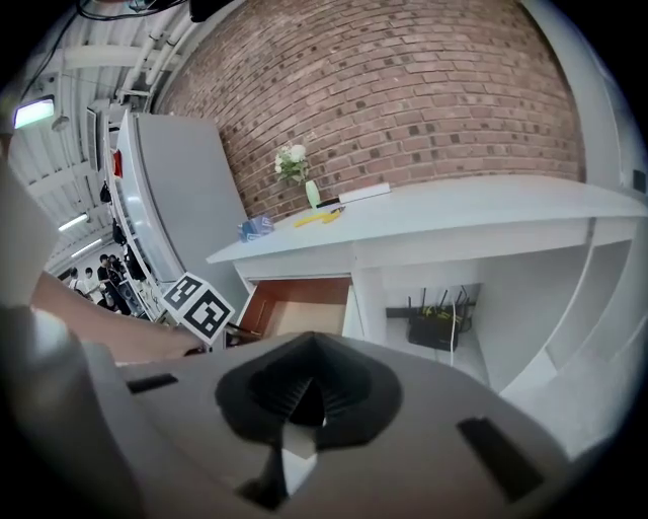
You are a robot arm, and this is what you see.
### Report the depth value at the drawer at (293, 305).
17.5 in.

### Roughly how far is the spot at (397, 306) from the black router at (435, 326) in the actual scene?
9.1 in.

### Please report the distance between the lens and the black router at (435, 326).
24.6 in.

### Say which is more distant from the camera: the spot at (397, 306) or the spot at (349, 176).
The spot at (397, 306).

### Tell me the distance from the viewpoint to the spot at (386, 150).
21.4 in.

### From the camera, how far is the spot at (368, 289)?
12.4 in.

